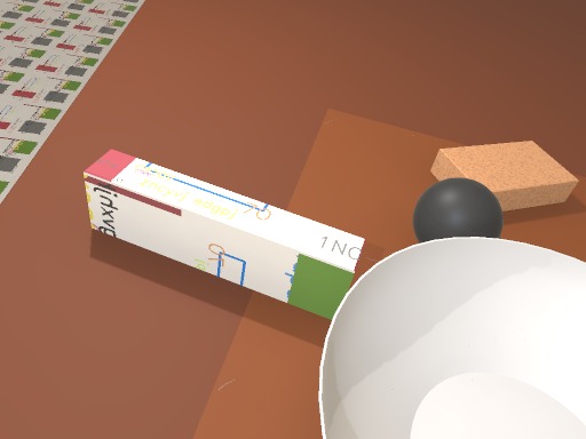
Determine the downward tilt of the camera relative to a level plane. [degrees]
~41°
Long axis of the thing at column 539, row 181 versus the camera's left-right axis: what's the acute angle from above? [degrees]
~21°
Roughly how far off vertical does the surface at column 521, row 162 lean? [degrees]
~90°
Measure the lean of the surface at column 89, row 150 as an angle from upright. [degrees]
~90°
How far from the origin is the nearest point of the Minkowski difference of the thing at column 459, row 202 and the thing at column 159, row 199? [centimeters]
~6 centimeters
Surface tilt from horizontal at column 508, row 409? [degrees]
~0°
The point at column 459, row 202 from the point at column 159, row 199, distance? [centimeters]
~18 centimeters
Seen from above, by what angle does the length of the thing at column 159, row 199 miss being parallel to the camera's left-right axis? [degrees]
~19°
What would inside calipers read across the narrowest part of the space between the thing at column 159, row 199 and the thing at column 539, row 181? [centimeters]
~13 centimeters
